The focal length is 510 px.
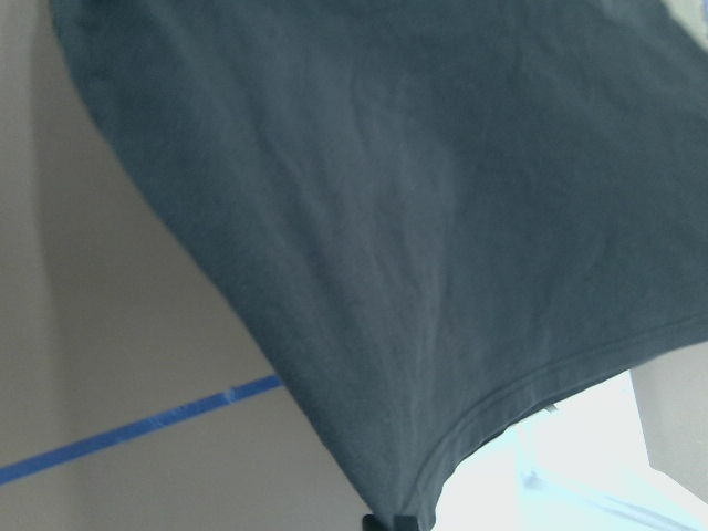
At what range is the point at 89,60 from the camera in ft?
1.079

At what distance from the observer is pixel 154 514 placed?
33.3 centimetres

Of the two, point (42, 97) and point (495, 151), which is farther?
point (495, 151)

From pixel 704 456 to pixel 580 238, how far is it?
349 millimetres

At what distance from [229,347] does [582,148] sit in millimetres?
313

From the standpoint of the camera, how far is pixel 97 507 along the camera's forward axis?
1.051 feet

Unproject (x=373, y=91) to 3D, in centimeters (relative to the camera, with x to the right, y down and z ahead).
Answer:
(1.3, -12.5, 36.3)

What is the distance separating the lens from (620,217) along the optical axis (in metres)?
0.401

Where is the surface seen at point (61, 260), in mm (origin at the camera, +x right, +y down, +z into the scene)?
(-182, -5, 319)

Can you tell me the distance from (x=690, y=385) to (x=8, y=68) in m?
0.665

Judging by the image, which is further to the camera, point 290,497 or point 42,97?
point 290,497

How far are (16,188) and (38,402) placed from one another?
0.130 m

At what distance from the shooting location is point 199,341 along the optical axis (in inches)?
13.78

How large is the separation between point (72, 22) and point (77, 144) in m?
0.078

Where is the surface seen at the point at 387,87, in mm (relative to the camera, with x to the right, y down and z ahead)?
(24, -130, 370)

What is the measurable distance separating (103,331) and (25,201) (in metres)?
0.091

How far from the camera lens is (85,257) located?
1.066 feet

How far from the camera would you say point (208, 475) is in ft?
1.143

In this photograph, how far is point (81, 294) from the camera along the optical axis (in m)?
0.323

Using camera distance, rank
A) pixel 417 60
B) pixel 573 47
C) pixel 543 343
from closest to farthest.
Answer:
1. pixel 543 343
2. pixel 417 60
3. pixel 573 47

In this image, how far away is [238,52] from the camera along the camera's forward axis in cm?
33.3

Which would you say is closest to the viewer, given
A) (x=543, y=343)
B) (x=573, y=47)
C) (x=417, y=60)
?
(x=543, y=343)
